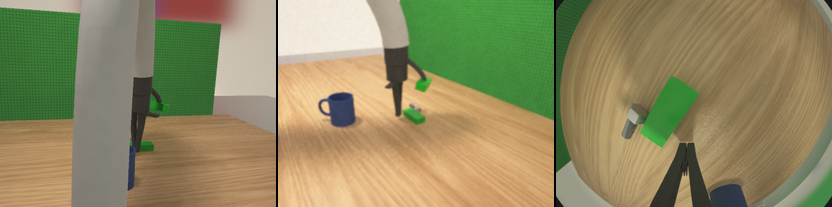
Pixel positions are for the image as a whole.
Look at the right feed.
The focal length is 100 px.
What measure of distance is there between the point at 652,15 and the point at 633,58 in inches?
2.77

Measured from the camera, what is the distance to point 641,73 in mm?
118

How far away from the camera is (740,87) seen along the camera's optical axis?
0.118m

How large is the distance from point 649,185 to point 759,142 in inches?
9.43

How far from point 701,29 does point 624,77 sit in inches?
4.71

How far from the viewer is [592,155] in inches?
6.41

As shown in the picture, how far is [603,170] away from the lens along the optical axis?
0.173 m

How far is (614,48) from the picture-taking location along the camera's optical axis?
110 millimetres

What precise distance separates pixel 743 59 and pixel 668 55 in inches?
3.64

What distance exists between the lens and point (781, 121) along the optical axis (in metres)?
0.126

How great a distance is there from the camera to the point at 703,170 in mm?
147

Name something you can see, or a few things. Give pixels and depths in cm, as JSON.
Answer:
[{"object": "bolt", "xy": [636, 117], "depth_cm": 10.4}, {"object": "block", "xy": [668, 110], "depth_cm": 10.6}]

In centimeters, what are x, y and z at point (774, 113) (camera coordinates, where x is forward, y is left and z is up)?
(12.3, -12.3, -1.5)

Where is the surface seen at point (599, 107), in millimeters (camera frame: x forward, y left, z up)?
(131, 170, -7)

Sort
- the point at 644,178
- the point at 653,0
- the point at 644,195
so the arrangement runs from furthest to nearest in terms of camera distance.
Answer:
1. the point at 644,195
2. the point at 644,178
3. the point at 653,0

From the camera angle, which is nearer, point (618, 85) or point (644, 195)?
point (618, 85)

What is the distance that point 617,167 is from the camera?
0.527 feet

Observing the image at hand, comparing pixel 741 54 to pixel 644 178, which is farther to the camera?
pixel 644 178
